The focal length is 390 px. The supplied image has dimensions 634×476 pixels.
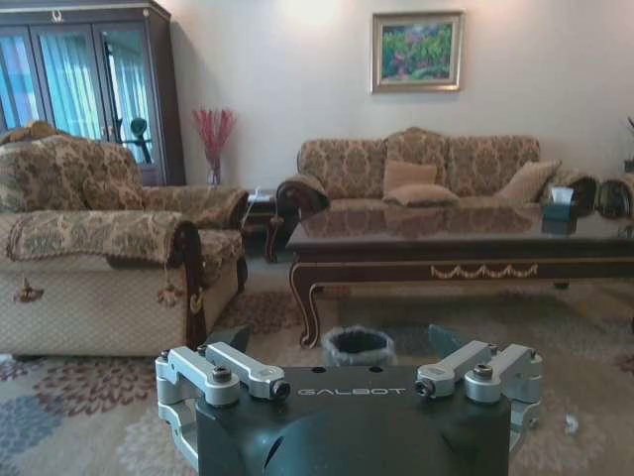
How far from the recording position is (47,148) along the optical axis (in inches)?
67.72

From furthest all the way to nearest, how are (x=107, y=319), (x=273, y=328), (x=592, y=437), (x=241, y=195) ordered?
(x=241, y=195)
(x=273, y=328)
(x=107, y=319)
(x=592, y=437)

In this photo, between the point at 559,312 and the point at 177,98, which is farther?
the point at 177,98

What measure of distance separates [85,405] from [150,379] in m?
0.232

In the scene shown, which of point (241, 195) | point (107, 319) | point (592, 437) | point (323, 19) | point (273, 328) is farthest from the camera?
point (323, 19)

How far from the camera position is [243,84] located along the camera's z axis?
3603 mm

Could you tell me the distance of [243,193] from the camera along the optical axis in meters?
2.340

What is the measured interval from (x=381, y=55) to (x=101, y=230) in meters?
2.968

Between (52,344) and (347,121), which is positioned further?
(347,121)

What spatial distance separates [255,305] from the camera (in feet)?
7.601

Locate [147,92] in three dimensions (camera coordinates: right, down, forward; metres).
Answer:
(-1.448, -1.274, 3.261)

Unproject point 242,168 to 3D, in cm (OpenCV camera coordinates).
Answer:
(-74.1, -73.2, 376.9)

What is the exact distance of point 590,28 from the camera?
334.8 centimetres

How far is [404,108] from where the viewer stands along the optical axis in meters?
3.585

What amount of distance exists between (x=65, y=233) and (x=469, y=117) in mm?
3349

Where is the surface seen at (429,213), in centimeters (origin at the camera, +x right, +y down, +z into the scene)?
(65.5, -17.8, 231.0)

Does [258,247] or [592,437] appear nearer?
[592,437]

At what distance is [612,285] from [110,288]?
288.5 cm

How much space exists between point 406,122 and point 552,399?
277.6cm

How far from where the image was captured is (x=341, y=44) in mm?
3482

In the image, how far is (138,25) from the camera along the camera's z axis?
313.3cm

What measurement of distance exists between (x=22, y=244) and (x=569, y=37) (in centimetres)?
421.9

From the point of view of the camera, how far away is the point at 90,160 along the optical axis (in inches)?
77.47
